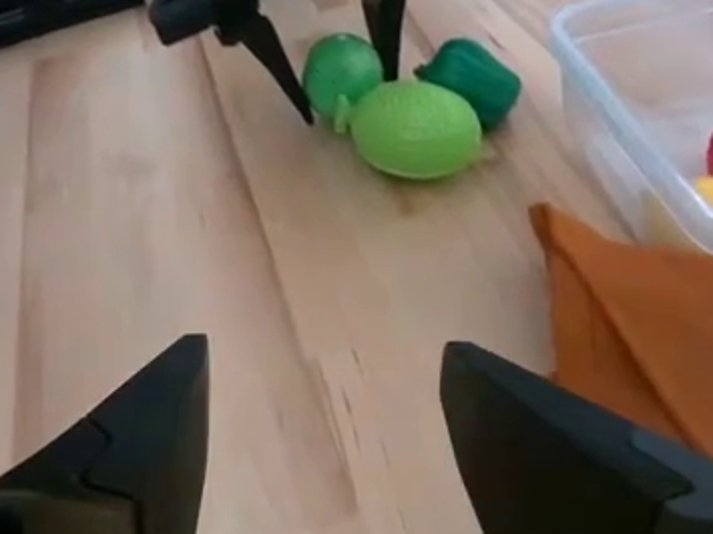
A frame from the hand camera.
As seen in the photo, which lies farther from the camera: pixel column 276, row 233 or pixel column 302, row 354? -> Pixel column 276, row 233
Of pixel column 159, row 93 and pixel column 557, row 400, which sits deeper in the scene? -> Pixel column 159, row 93
Measure how far pixel column 159, row 93 and pixel column 276, row 233 are from each other. -> 6.9in
Pixel column 238, row 298 vs pixel column 623, row 454, which is nearer the lens? -> Pixel column 623, row 454
How far is pixel column 661, row 265 from where the picture was taken? -> 9.7in
Distance of pixel column 302, row 354 relative to pixel column 661, row 265? -> 5.8in
